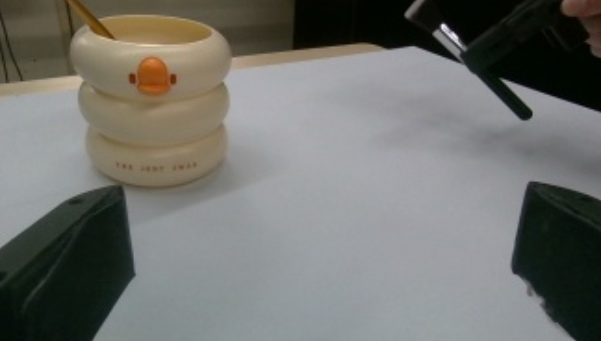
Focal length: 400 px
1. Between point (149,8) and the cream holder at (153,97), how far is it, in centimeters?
145 cm
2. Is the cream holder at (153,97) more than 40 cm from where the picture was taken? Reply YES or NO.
NO
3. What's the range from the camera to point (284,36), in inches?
78 in
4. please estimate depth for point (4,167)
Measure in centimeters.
27 cm
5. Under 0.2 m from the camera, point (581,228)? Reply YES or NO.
YES
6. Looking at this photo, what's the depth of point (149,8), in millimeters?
1476 mm
